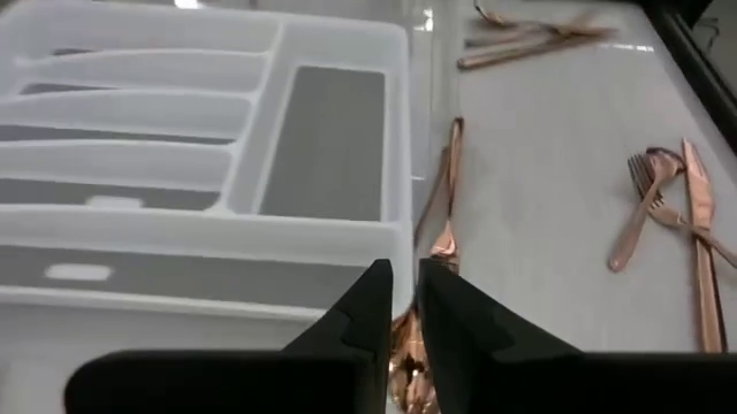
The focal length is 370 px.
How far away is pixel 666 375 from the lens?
3.5cm

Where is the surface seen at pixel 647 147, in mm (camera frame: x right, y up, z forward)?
(267, 59, 355)

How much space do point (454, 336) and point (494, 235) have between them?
0.232 metres

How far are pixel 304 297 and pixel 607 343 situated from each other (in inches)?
8.06

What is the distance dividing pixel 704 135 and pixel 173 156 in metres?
0.489

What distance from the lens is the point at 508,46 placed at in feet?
1.461

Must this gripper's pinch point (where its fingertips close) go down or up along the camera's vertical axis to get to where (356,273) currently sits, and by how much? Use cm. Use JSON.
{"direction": "down", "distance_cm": 2.7}

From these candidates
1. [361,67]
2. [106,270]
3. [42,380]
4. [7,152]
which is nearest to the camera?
[42,380]

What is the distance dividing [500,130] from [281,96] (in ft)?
0.704

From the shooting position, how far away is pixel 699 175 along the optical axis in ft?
1.092

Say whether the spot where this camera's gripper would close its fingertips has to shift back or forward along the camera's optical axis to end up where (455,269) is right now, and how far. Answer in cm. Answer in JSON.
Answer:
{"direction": "forward", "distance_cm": 16.1}

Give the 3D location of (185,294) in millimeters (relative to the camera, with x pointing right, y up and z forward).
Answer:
(-124, -58, 251)

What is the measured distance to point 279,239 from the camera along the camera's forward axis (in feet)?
0.832

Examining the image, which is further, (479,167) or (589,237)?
(479,167)

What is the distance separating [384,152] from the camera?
0.333m

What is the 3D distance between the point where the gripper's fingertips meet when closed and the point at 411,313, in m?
0.145

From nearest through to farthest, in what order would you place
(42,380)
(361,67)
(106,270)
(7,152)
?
1. (42,380)
2. (106,270)
3. (7,152)
4. (361,67)

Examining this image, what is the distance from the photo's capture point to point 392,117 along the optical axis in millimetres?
349

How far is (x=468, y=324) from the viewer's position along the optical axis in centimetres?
6.8

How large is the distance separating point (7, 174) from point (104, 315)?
162 millimetres

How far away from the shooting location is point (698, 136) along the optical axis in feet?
1.201

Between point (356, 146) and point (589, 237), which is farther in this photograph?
point (356, 146)

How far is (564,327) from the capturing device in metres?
0.251

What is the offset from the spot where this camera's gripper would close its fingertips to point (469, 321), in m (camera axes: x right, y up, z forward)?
(0.008, -0.002, -0.040)

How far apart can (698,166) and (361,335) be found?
0.415 meters

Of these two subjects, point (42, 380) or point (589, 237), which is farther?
point (589, 237)

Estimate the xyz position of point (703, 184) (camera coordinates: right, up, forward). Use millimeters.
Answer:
(295, 22, 327)
